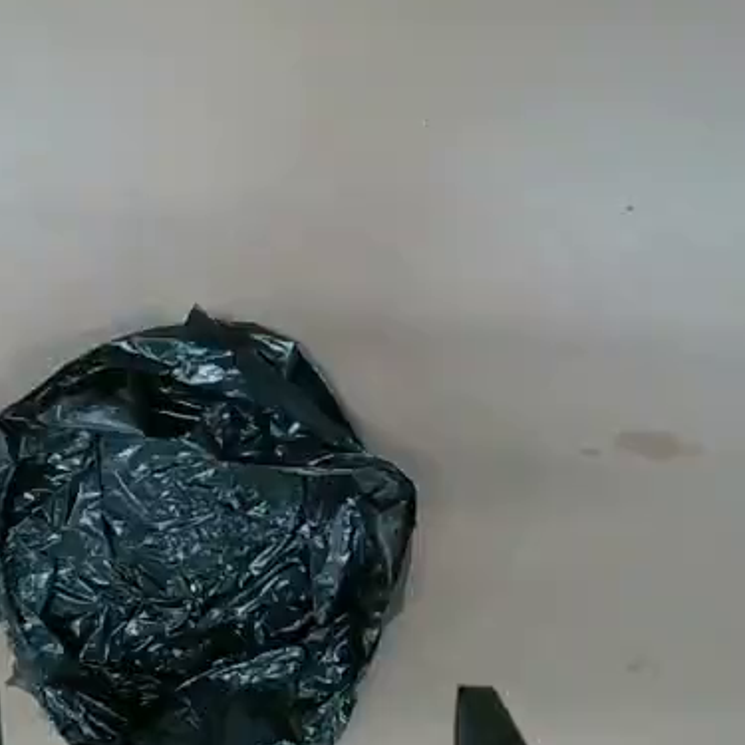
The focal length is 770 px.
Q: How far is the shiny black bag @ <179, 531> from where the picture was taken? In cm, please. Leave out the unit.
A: 61.3
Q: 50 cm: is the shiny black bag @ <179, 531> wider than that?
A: No
